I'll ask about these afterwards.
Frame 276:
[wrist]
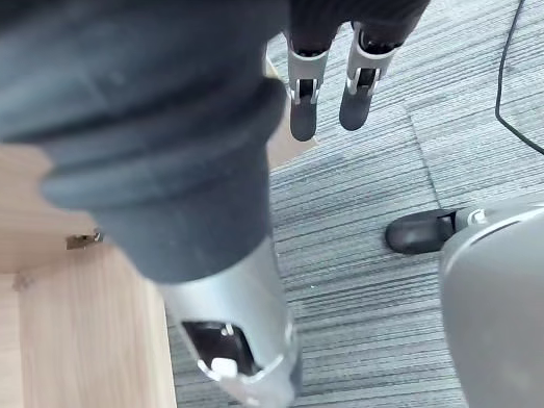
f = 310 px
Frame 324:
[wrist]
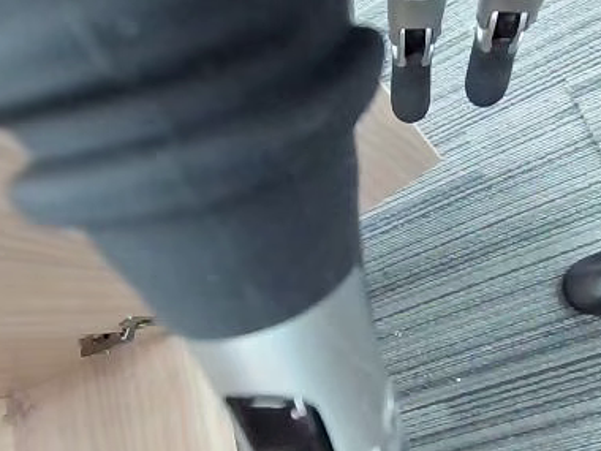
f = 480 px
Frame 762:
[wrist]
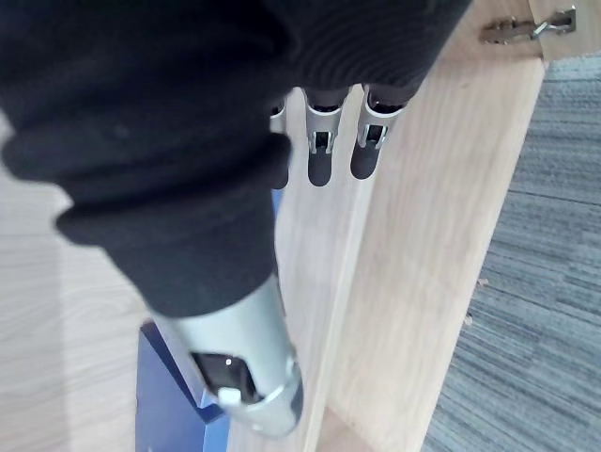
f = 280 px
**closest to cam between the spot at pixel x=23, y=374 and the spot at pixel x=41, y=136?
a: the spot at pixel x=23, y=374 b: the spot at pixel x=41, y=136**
b

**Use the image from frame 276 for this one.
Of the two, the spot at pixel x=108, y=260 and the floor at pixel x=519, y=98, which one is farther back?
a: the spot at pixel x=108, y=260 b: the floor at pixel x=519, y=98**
a

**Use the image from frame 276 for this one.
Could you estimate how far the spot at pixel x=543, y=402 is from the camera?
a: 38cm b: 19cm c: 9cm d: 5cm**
c

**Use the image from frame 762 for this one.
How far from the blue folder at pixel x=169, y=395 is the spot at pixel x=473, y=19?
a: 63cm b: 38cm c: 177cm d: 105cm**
a

